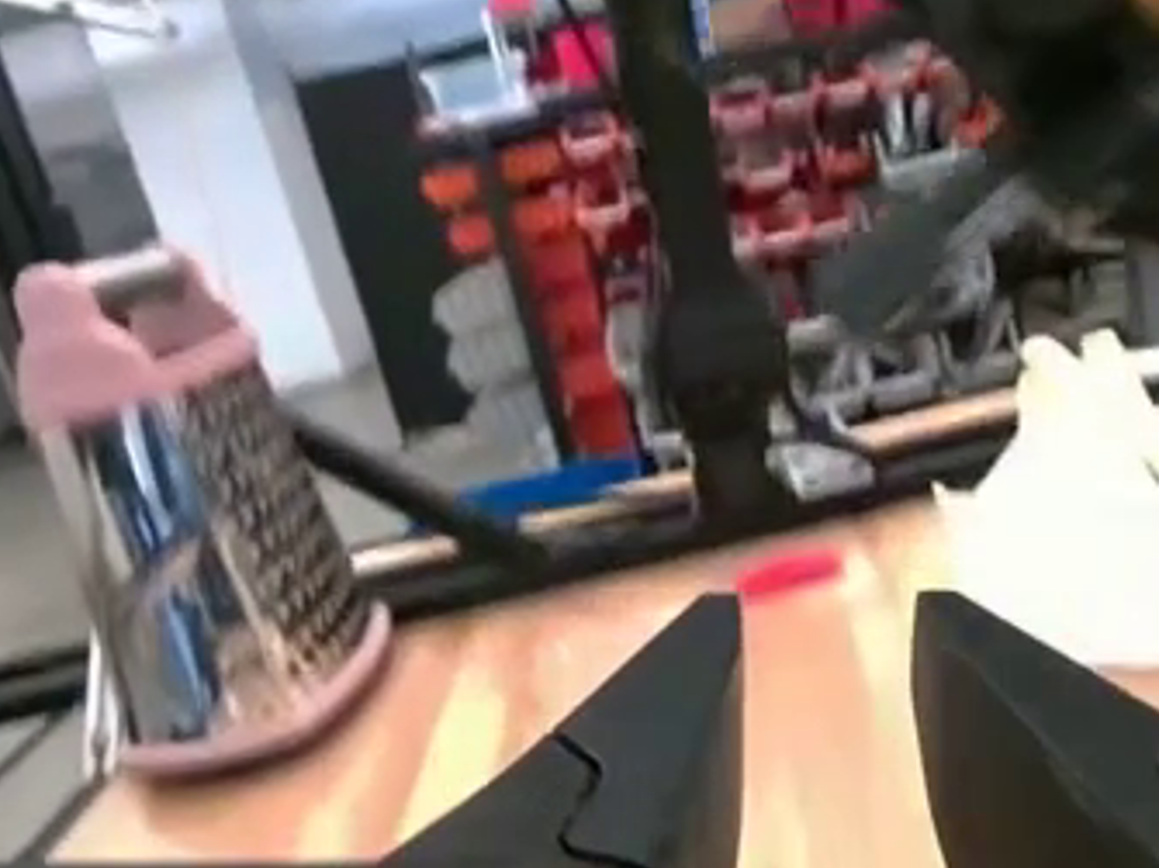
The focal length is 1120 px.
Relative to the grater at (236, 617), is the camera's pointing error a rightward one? Yes.
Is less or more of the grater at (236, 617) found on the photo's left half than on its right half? More.
